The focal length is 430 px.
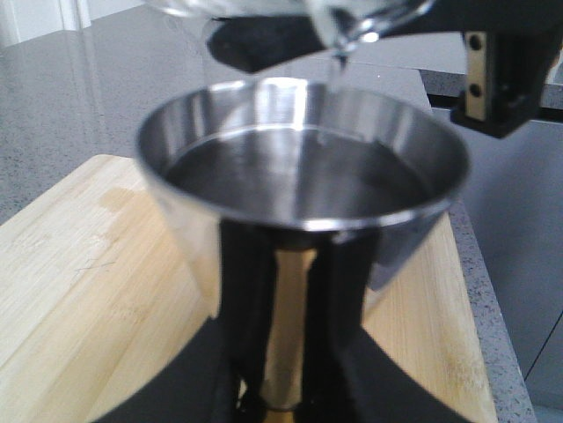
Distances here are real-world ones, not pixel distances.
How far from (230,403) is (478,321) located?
21.0cm

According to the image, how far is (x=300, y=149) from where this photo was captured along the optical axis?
0.431ft

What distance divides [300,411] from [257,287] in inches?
1.38

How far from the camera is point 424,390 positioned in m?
0.068

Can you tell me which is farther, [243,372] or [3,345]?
[3,345]

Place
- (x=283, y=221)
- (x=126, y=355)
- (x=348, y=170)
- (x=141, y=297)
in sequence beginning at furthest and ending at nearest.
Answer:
(x=141, y=297), (x=126, y=355), (x=348, y=170), (x=283, y=221)

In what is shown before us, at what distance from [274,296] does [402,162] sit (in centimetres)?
6.8

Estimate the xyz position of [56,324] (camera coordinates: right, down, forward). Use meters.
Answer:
(-0.106, 0.062, 0.207)

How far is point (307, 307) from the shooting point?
0.065 m

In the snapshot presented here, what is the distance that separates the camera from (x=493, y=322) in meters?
0.243

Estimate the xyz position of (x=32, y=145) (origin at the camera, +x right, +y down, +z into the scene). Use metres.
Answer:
(-0.226, -0.043, 0.397)

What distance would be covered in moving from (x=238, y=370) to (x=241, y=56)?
0.188 ft

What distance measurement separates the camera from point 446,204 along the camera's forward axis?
101 mm

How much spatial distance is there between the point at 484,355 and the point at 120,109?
1.387ft

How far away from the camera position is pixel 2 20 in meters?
0.657

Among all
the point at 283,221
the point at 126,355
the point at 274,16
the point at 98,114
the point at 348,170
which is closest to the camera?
the point at 283,221

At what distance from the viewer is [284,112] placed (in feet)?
0.420

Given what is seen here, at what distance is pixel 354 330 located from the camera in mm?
76

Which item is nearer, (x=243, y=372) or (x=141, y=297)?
(x=243, y=372)

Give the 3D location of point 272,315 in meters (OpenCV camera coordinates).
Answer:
(-0.002, 0.019, 0.067)

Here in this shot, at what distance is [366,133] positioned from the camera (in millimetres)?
125

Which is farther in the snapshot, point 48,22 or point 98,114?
point 48,22

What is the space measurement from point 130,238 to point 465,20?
0.745ft
